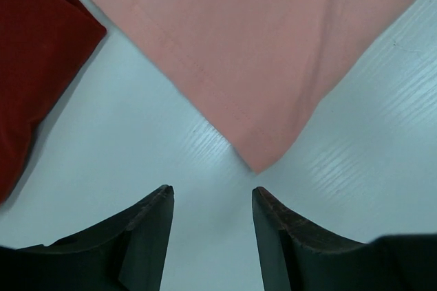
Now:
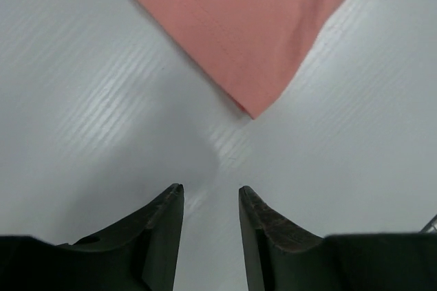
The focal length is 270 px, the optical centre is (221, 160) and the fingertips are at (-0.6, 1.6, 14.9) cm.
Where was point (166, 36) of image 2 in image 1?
[197, 110]
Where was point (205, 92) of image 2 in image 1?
[221, 150]
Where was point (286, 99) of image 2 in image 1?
[287, 161]
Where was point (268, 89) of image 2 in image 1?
[272, 150]
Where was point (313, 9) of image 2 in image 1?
[310, 88]
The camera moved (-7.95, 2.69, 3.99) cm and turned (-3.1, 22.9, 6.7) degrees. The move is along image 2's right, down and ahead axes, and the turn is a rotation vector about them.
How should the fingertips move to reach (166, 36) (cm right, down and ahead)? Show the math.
Match in image 1: (197, 110)
Lens distortion: small
Corrected for the turn = (197, 110) rotated by (3.1, -22.9, -6.7) degrees = (69, 97)
Parallax in x = 69 - 166 = -97 px
Pixels from centre = 69 - 221 = -152 px
Depth = (focal length · move right - pixels from centre · move ahead) / parallax = (270 · (-7.95) - (-152) · 3.99) / (-97) = (-2146.5 - (-606.48)) / (-97) = -1540.02 / (-97) = 15.9 cm
Right of the camera = (x - centre x) · depth / focal length = (166 - 221) · 15.9 / 270 = -3.2 cm
Down from the camera = (y - centre y) · depth / focal length = (36 - 160) · 15.9 / 270 = -7.3 cm
Offset = (right, down, depth) - fingertips = (-3.2, -7.3, 15.9) - (-0.6, 1.6, 14.9) = (-2.6, -8.9, 1.0) cm
Is that point where the fingertips would close? no
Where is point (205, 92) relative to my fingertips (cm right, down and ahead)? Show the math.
Match in image 1: (221, 150)
Lens distortion: small
Corrected for the turn = (221, 150) rotated by (3.1, -22.9, -6.7) degrees = (105, 140)
Parallax in x = 105 - 205 = -100 px
Pixels from centre = 105 - 221 = -116 px
Depth = (focal length · move right - pixels from centre · move ahead) / parallax = (270 · (-7.95) - (-116) · 3.99) / (-100) = (-2146.5 - (-462.84)) / (-100) = -1683.66 / (-100) = 16.8 cm
Right of the camera = (x - centre x) · depth / focal length = (205 - 221) · 16.8 / 270 = -1.0 cm
Down from the camera = (y - centre y) · depth / focal length = (92 - 160) · 16.8 / 270 = -4.2 cm
Offset = (right, down, depth) - fingertips = (-1.0, -4.2, 16.8) - (-0.6, 1.6, 14.9) = (-0.4, -5.8, 1.9) cm
Is that point where the fingertips would close? no
